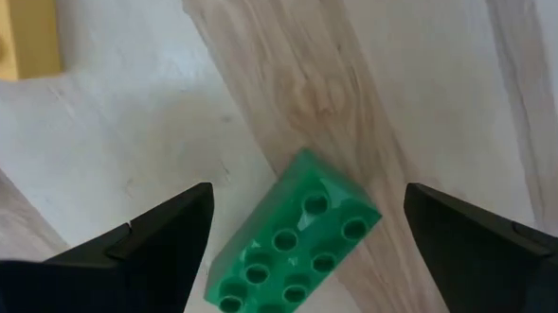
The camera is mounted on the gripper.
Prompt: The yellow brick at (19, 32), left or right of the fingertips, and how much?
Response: 8.2 centimetres left.

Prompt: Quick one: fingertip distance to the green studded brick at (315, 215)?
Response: 1.3 centimetres.

